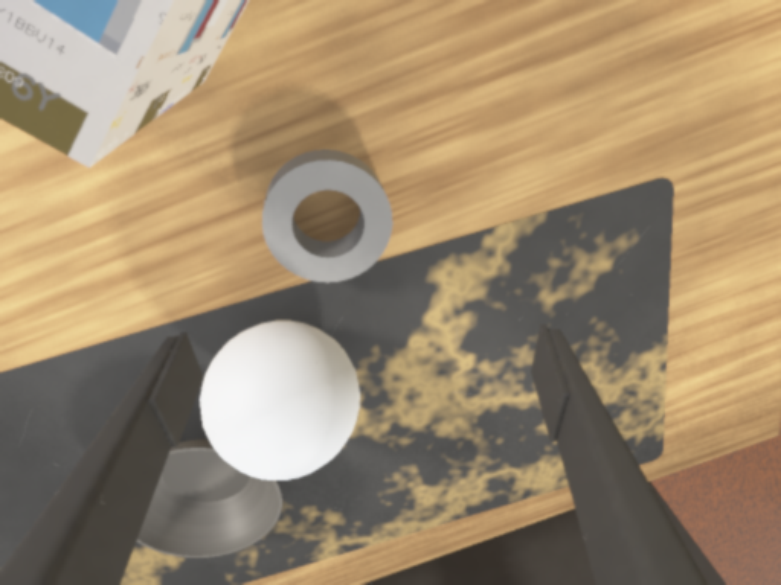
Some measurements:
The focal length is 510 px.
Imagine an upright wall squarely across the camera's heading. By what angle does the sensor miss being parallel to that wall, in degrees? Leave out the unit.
60
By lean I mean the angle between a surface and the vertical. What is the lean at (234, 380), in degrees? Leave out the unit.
28
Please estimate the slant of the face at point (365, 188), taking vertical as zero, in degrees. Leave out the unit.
90
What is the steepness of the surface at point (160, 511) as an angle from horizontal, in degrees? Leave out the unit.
49
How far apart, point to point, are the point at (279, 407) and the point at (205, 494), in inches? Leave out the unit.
5.5
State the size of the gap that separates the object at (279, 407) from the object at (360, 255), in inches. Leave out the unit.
0.9
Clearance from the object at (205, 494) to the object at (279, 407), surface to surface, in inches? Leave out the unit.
0.4
